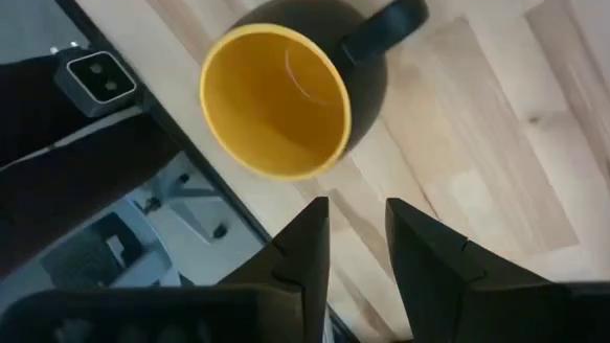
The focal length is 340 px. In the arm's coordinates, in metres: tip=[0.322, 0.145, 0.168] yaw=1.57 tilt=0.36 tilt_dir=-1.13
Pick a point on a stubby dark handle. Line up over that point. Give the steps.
Stubby dark handle: pixel (382, 23)
Where the gripper would land: (425, 70)
Error right in the picture ≈ -0.016 m
Error up in the picture ≈ 0.045 m
Picture right, in the arm's axes = (cos(yaw), sin(yaw)) = (cos(1.57), sin(1.57)) = (0.001, 1.000)
Picture up, in the arm's axes = (-sin(yaw), cos(yaw)) = (-1.000, 0.001)
Move = error right × picture right + error up × picture up = -0.016 × (0.001, 1.000) + 0.045 × (-1.000, 0.001) = (-0.045, -0.016) m
Target = tip + move = (0.322, 0.145) + (-0.045, -0.016) = (0.277, 0.129) m
Distance to move = √((-0.045)² + (-0.016)²) = 0.048 m
Already lined up (within 0.02 m)? 0.048 ≥ 0.02, so no
